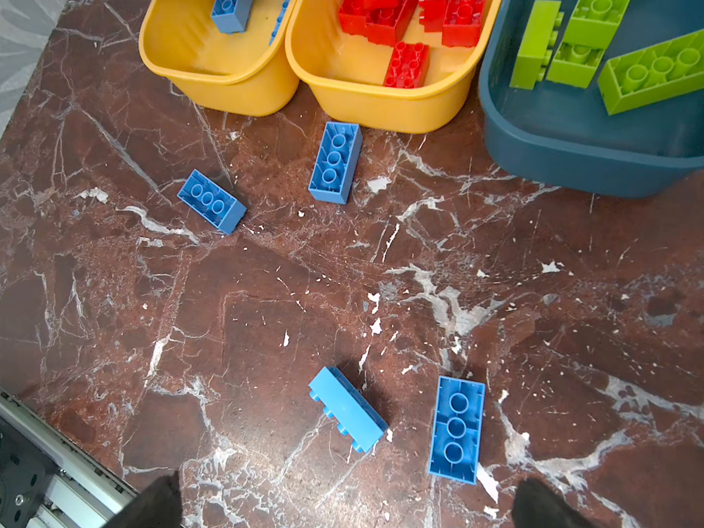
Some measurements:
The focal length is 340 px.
### The lego at column 674, row 67 is where the side-lying blue brick at column 339, row 151 has to end up. Which way does it move, left or right?
a) right b) left
a

### Picture-wise, is the lego at column 674, row 67 up or down from the side-lying blue brick at column 339, row 151?
a) down b) up
b

